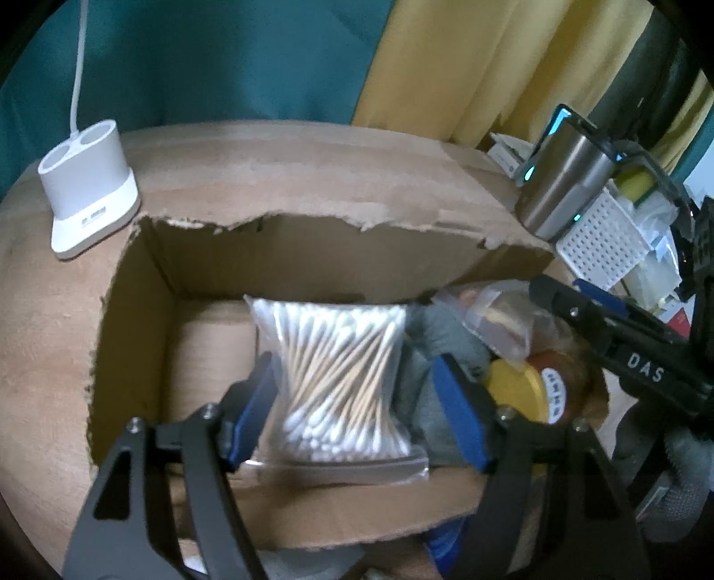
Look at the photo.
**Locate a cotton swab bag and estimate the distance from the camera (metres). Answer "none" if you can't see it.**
<341, 384>, 0.11 metres

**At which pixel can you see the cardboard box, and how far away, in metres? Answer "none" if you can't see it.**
<134, 312>, 0.10 metres

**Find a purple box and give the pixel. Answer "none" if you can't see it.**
none

